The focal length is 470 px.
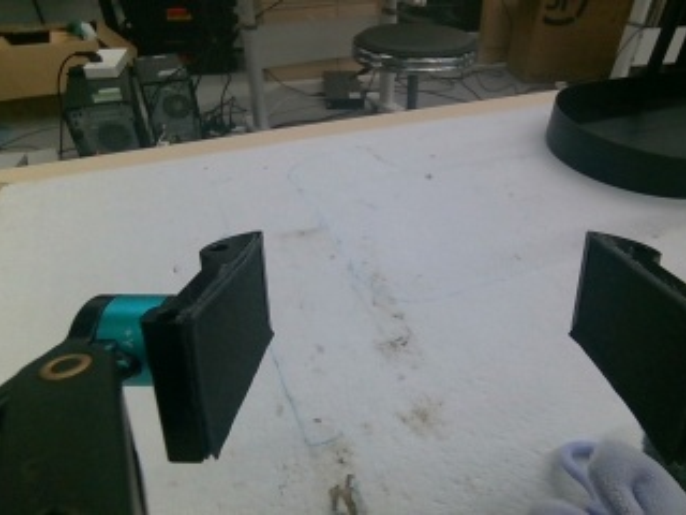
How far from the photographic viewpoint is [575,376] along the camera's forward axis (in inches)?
7.39

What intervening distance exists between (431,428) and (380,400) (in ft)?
0.074

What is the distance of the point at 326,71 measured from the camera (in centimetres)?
224.7

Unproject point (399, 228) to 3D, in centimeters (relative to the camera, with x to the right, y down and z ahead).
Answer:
(3.4, -1.7, 27.6)

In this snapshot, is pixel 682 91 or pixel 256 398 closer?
pixel 256 398

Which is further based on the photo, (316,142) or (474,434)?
(316,142)

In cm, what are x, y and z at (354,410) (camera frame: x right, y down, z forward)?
(0.5, 5.9, 17.8)

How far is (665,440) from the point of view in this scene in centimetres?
7.4

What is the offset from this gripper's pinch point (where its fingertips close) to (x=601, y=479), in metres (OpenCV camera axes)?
(0.049, 0.053, 0.006)

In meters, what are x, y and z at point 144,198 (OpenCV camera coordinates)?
(-0.127, -0.038, 0.309)

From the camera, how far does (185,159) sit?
1.150ft

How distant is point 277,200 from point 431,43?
0.927 meters

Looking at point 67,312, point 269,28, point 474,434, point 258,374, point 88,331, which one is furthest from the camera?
point 269,28

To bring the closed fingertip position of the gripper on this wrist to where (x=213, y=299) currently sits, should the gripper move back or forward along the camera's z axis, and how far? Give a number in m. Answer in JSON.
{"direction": "back", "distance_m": 0.033}

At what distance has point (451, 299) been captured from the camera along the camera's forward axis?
227 mm

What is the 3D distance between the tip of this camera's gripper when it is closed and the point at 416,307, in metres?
0.114

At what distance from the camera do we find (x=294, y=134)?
1.312ft

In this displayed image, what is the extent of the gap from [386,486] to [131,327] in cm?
11.1

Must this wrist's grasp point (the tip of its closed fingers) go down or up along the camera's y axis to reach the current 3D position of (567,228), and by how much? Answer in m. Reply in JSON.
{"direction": "up", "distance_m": 0.024}

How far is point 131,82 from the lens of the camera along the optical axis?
1.341m

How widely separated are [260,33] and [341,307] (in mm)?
1628

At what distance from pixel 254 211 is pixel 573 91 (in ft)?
0.974

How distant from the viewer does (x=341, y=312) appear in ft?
0.725

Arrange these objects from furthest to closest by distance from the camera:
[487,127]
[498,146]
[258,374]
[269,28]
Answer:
1. [269,28]
2. [487,127]
3. [498,146]
4. [258,374]

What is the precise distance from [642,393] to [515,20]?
274.6 centimetres

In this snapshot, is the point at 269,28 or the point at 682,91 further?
the point at 269,28

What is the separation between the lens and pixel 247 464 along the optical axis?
16.3cm
